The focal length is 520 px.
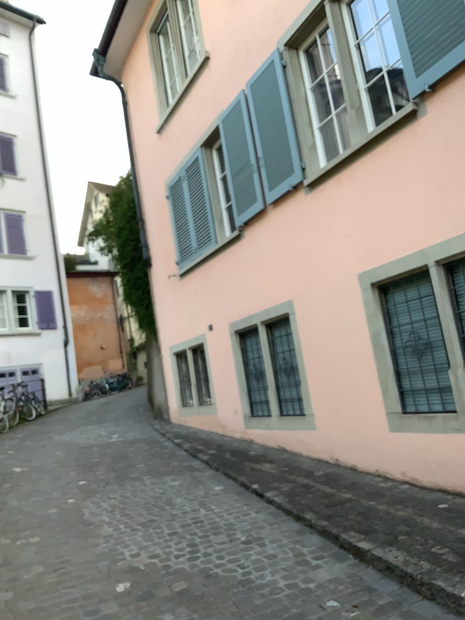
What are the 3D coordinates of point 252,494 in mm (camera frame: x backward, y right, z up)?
(-4715, 167, -1677)

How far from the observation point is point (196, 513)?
4332mm

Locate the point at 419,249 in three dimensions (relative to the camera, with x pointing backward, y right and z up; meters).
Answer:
(-4.07, 1.44, 0.46)

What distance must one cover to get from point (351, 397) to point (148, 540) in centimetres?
223

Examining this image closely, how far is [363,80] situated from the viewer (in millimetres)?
4504

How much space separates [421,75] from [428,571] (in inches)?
131

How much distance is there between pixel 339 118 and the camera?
483 cm

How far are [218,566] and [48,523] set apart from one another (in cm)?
179

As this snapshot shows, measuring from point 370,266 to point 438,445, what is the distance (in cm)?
155

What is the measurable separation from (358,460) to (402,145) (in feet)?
9.27

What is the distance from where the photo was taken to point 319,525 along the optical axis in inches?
147

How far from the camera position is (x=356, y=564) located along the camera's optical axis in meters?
3.17

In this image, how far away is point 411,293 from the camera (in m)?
4.31

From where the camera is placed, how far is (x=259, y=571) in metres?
3.23

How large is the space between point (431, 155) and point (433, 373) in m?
1.67

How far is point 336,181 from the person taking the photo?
16.0 feet

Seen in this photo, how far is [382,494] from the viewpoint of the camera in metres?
4.05

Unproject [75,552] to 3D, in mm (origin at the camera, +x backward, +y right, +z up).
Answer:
(-3760, -1139, -1755)
